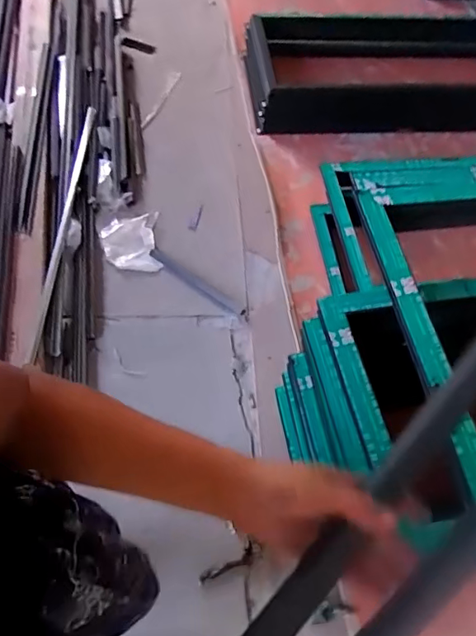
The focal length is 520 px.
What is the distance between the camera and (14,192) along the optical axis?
1.89m

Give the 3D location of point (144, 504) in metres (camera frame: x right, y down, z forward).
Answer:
(-0.263, 0.525, 1.450)

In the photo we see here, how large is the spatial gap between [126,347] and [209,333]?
0.905ft

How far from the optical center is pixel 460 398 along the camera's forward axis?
0.44m

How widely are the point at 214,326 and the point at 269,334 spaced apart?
0.613 feet

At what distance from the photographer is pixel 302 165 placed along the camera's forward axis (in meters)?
2.20

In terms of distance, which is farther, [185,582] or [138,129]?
[138,129]

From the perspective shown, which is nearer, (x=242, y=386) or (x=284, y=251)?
(x=242, y=386)

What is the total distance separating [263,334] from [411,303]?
88.2 centimetres

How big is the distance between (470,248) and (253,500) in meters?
1.97

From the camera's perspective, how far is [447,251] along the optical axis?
216.4 centimetres

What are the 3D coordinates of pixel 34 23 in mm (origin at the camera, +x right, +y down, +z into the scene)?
(-959, -1380, 2470)

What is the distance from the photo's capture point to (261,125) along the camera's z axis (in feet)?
7.52

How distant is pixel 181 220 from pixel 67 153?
564 millimetres

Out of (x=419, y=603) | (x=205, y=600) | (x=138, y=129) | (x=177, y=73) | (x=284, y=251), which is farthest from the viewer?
(x=177, y=73)

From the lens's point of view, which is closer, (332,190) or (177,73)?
(332,190)

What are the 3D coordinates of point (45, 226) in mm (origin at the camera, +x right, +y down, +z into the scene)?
(-665, -314, 1796)

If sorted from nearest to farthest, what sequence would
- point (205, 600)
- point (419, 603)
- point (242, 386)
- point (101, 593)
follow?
1. point (419, 603)
2. point (101, 593)
3. point (205, 600)
4. point (242, 386)

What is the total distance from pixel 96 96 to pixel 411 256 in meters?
1.56

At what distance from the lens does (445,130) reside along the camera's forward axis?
238.2cm

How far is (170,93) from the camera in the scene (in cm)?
258.8

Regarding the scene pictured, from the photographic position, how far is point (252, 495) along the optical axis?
0.41 m

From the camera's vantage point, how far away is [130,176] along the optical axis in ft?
6.65
